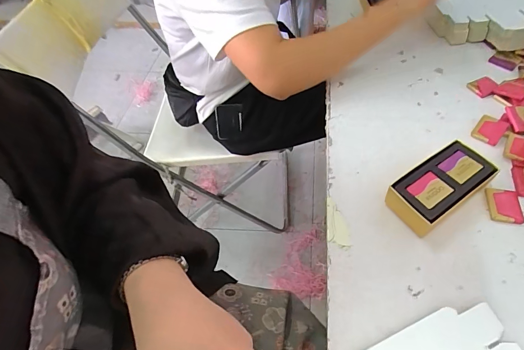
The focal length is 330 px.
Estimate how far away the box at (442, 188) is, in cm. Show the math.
Edges: (398, 218), (477, 153)
Actual size ≈ 11.1 cm
Size in pixels = √((477 − 398)² + (218 − 153)²) = 102 px
Depth = focal length × actual size ÷ size in pixels = 330 × 11.1 ÷ 102 = 35.9 cm
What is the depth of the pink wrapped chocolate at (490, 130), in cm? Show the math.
Edges: (477, 123), (503, 135)
Actual size ≈ 3.8 cm
Size in pixels = √((503 − 477)² + (135 − 123)²) = 29 px
Depth = focal length × actual size ÷ size in pixels = 330 × 3.8 ÷ 29 = 43.2 cm
